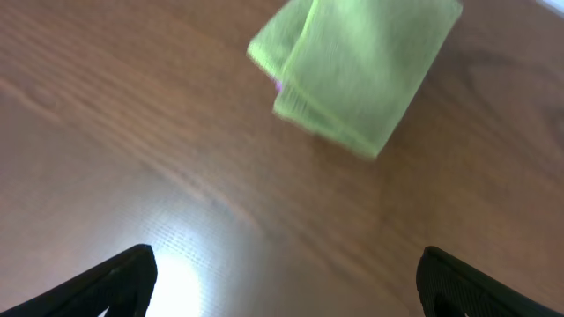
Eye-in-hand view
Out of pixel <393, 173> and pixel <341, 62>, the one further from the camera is pixel <393, 173>.
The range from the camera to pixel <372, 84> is 226 mm.
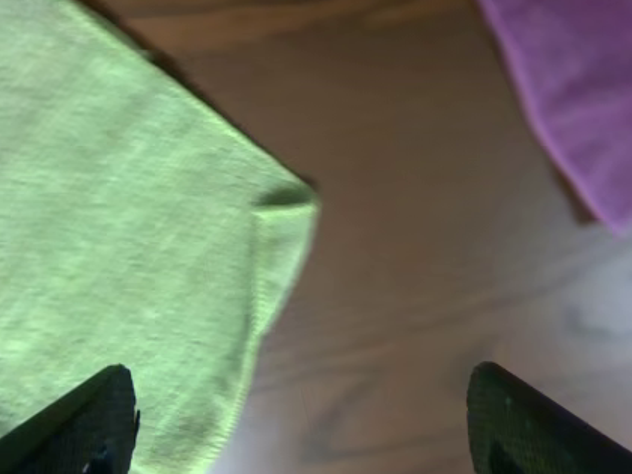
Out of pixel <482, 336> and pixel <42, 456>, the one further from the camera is pixel <482, 336>.
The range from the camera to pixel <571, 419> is 73 mm.
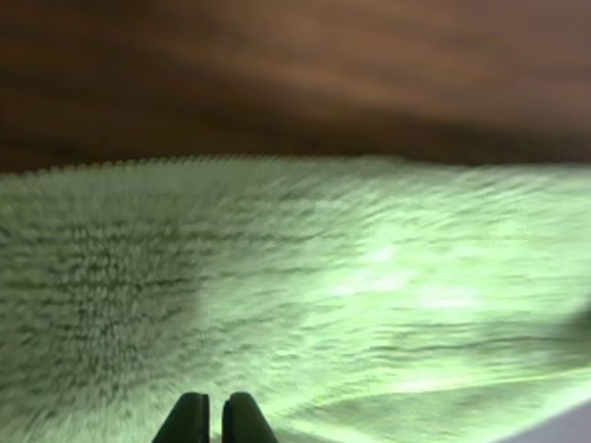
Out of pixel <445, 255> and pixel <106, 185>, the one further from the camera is pixel <445, 255>.
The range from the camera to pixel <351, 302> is 171 mm.
